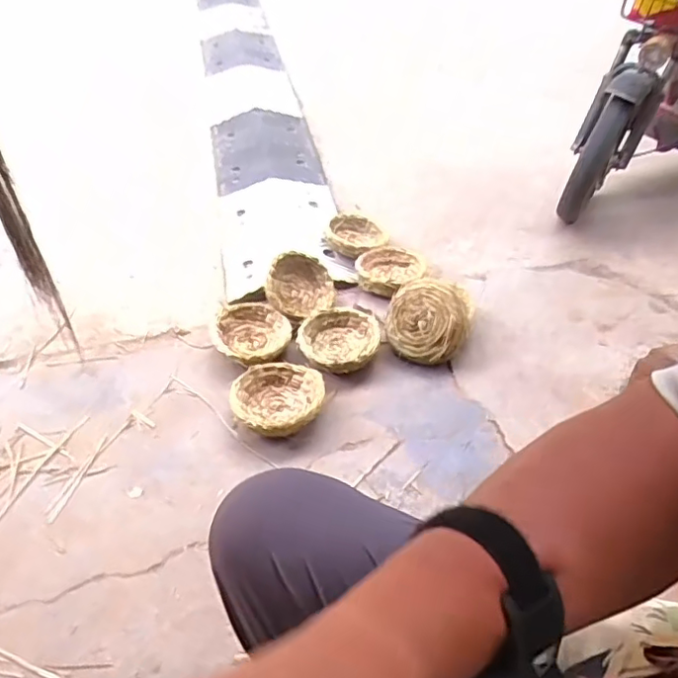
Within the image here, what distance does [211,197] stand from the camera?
191.3 centimetres

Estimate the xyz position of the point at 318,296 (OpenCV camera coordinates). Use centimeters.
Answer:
(-5.0, -10.6, 145.7)

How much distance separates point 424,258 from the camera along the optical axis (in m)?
1.59

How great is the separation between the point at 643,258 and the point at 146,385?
130.5 centimetres

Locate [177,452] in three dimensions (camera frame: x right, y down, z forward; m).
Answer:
(-0.317, 0.222, 1.161)

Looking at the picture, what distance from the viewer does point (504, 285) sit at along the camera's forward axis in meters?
1.51

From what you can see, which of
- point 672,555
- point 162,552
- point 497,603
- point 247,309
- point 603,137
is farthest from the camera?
point 603,137

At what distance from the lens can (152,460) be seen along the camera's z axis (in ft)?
3.75

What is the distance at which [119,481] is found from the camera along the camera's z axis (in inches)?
43.08

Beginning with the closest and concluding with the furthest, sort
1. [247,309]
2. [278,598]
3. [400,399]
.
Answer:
[278,598] → [400,399] → [247,309]

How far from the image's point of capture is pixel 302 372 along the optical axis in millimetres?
1224

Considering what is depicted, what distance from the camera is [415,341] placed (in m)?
1.27

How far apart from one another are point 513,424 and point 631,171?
3.139ft

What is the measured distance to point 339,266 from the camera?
5.184 ft

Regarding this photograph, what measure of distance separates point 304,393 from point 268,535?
0.74 meters

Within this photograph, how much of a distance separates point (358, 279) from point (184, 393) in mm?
528

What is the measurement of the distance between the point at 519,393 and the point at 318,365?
43.4 centimetres

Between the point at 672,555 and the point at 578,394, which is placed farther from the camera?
the point at 578,394

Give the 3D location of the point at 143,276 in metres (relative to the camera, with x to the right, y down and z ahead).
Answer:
(-0.532, -0.171, 1.610)

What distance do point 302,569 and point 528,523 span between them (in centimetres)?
22.6

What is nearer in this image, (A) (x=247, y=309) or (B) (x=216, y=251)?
(A) (x=247, y=309)

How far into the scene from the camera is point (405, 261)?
1.55 m

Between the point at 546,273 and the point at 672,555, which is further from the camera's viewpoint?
the point at 546,273
